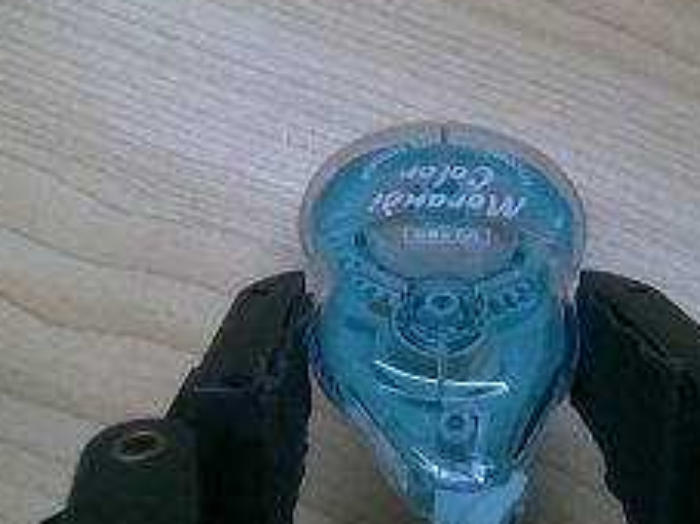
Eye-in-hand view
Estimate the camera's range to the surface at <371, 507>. 4.8 inches.
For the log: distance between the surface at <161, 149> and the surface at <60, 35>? 1.6 inches.
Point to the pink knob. I can't tell, because I don't see any pink knob.
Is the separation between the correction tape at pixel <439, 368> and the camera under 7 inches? Yes.
